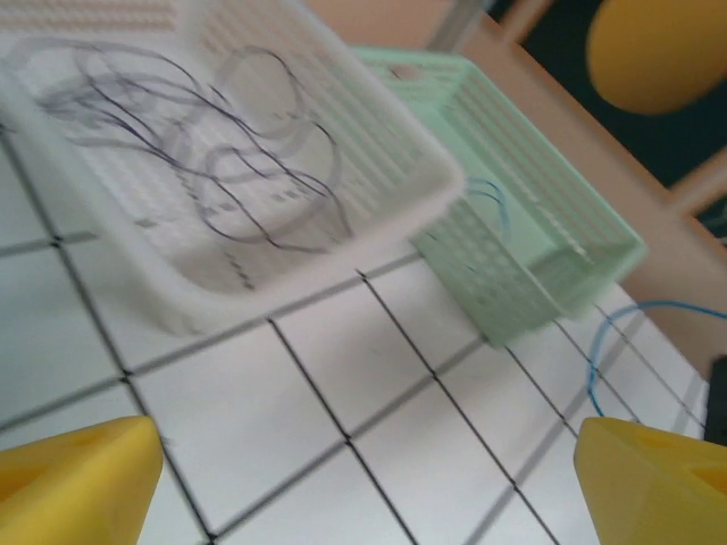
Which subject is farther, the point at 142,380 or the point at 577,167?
the point at 577,167

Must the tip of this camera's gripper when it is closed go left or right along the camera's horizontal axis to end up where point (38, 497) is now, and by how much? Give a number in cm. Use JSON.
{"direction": "left", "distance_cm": 4.7}

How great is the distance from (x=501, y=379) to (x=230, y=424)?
24.1 cm

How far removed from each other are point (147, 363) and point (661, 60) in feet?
2.221

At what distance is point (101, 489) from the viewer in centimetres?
7.5

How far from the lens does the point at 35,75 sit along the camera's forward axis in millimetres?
334

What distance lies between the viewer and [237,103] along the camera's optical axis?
0.421 m

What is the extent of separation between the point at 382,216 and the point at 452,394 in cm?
16.1

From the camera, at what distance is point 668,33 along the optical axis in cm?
55.6

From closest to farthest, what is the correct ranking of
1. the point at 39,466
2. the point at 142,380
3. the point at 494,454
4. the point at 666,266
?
the point at 39,466
the point at 142,380
the point at 494,454
the point at 666,266

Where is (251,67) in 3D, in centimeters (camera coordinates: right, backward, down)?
(-10.2, -41.5, -19.3)

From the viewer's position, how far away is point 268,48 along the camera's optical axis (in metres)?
0.404

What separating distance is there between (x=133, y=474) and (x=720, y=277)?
0.717m

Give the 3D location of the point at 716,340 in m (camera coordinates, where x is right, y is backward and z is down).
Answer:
(0.481, -0.603, 0.088)

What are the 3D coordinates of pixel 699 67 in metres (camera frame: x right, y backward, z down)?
(0.414, -0.545, -0.254)

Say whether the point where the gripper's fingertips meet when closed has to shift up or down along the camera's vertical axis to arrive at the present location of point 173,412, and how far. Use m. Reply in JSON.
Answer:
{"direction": "down", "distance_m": 0.044}

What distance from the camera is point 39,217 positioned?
0.919 feet

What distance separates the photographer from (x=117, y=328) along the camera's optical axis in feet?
0.869

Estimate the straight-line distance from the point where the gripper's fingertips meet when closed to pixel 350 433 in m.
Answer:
0.217

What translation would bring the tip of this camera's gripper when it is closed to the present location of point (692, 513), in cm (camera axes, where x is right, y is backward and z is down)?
(4.5, 3.1, -0.1)

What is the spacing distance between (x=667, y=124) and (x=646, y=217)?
124 mm

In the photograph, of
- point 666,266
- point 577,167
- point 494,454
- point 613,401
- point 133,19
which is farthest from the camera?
point 577,167

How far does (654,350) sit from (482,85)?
40.6cm

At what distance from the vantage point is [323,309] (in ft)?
1.137

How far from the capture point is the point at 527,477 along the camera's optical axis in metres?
0.348

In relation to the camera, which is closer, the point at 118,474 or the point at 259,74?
the point at 118,474

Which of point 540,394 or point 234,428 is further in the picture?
point 540,394
